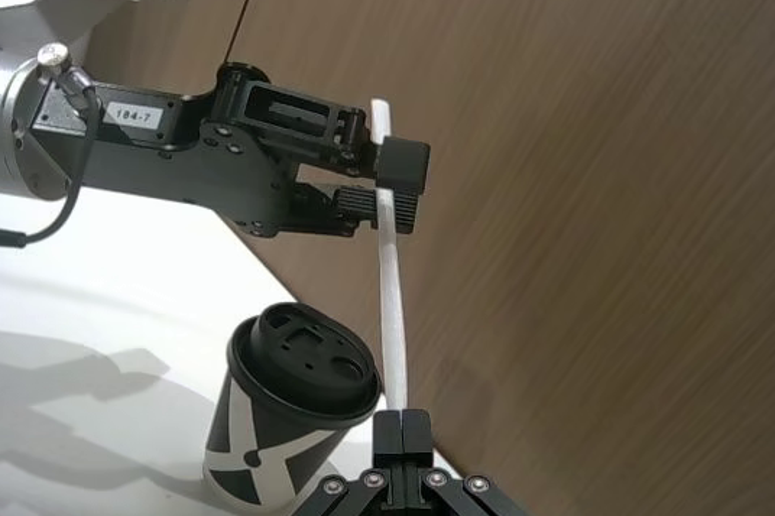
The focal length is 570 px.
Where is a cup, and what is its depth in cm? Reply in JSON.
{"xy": [301, 383], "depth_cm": 28.8}
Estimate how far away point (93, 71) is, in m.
0.875
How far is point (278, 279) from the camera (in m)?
0.603
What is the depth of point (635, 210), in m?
0.366
